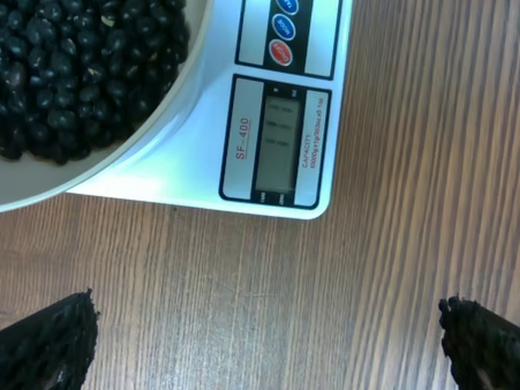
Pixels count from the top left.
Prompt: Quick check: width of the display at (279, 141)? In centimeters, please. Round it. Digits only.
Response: 2

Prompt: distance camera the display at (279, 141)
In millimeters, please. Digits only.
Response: 205

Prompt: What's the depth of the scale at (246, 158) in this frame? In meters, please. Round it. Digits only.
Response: 0.20

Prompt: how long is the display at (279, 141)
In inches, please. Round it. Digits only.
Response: 2

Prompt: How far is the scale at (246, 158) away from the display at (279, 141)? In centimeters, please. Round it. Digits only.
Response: 2

